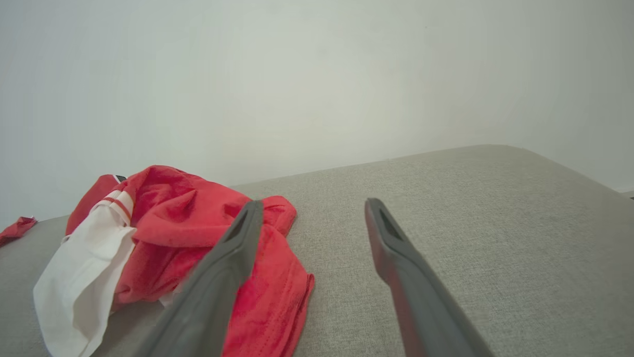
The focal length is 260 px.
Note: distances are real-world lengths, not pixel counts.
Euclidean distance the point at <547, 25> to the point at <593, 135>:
29.1 centimetres.
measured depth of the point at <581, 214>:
24.0 centimetres.
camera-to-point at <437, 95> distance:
55.4 centimetres.
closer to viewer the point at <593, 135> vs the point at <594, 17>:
The point at <594, 17>.
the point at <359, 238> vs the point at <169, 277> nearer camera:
The point at <169, 277>.
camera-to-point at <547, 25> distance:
49.2 centimetres.
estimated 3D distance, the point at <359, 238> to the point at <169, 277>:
17.4 centimetres.
